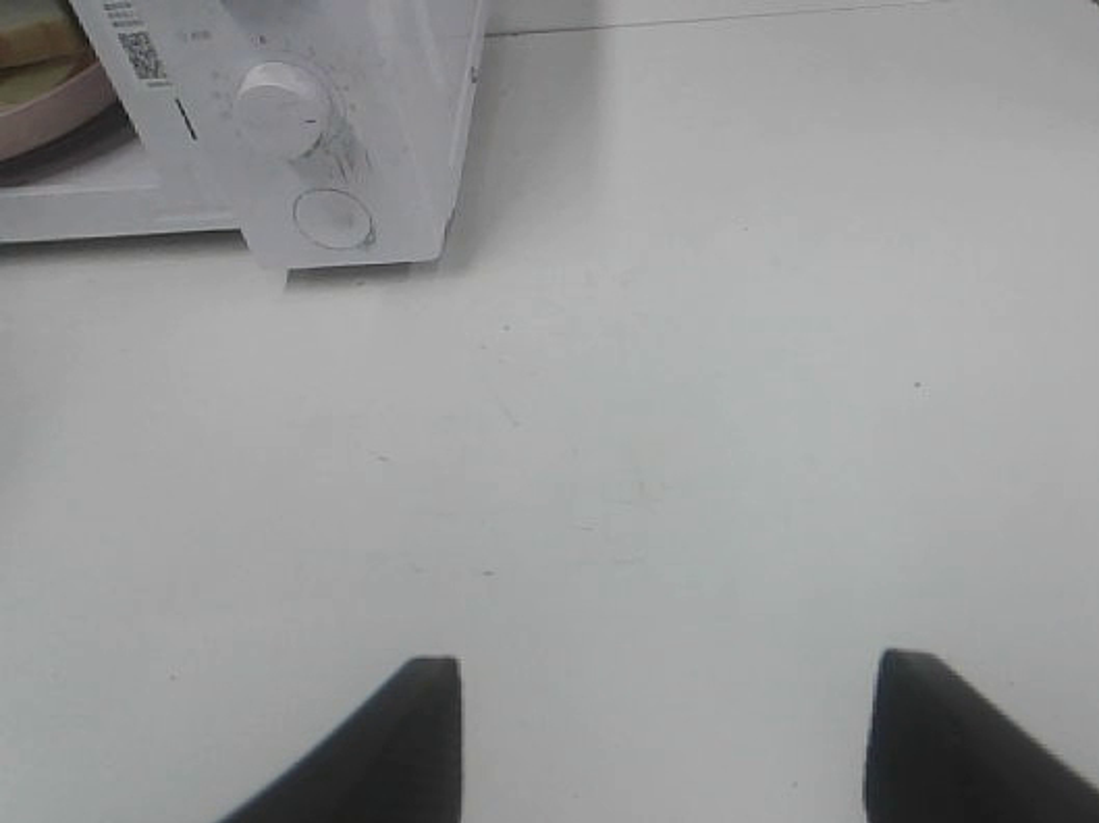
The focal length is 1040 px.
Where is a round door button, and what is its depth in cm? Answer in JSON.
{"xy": [283, 104], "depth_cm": 43.4}
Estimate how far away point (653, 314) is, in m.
0.516
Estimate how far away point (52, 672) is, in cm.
40.7
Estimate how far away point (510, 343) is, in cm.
50.7
